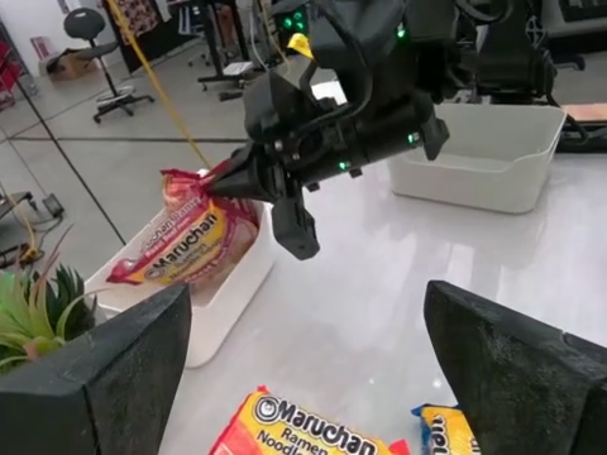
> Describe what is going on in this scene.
A black robot arm with small green lights is reaching over a white table and touching a Maruchan ramen packet in a white bin. More packets lie on the table near the camera's own dark gripper fingers, and a spiky green plant sits at the left. A stool and other equipment stand on the grey floor in the background.
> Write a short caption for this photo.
Robot arm handling ramen packets at a white table
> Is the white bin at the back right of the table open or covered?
The bin is open, with no lid on it.
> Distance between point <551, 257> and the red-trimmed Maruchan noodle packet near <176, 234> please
39 centimeters
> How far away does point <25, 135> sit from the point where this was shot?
424 centimeters
